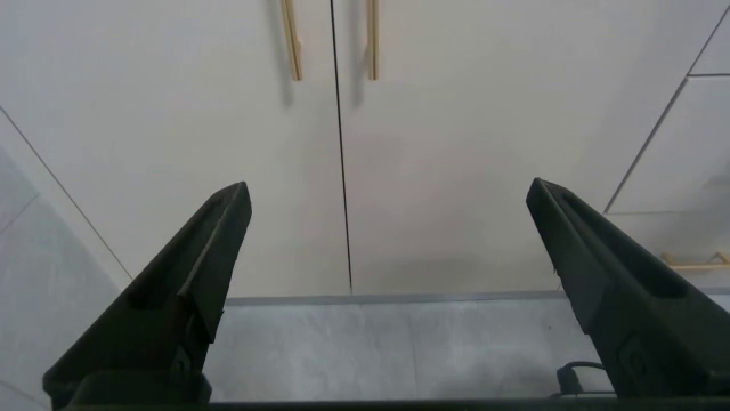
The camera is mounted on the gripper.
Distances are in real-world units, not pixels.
spatial distance the spot at (262, 32) to the spot at (678, 130):
508 millimetres.
depth reading for the spot at (145, 177):
496 millimetres.
nearest pick (the spot at (288, 289), the spot at (533, 49)):
The spot at (533, 49).
viewer distance to the spot at (678, 130):
467 millimetres.
Euclidean the spot at (522, 163)–the spot at (288, 289):
453 millimetres.
the spot at (262, 32) vs the spot at (650, 122) farther:
The spot at (650, 122).
distance camera to the spot at (522, 163):
496 millimetres.
